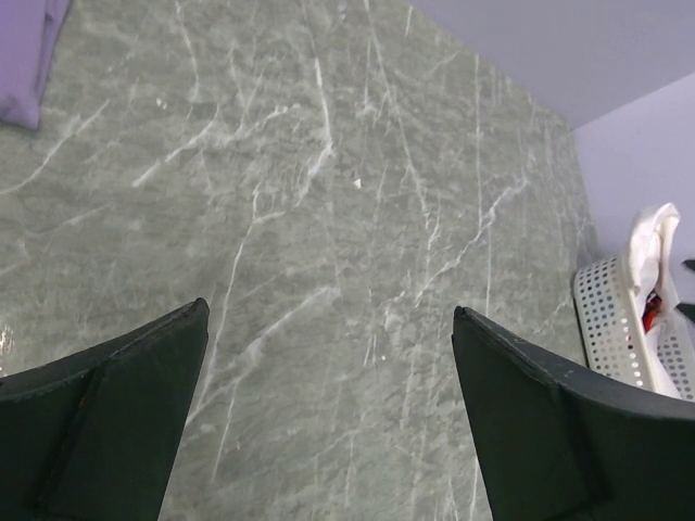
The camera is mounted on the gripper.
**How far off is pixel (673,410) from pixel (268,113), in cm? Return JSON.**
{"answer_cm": 34.0}

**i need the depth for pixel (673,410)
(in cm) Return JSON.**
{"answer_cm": 6.0}

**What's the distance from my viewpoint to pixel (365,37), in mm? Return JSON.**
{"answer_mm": 464}

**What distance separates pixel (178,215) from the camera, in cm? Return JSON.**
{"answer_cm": 27.6}

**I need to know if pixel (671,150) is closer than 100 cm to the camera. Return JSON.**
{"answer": true}

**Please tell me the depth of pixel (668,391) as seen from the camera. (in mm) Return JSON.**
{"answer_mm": 625}

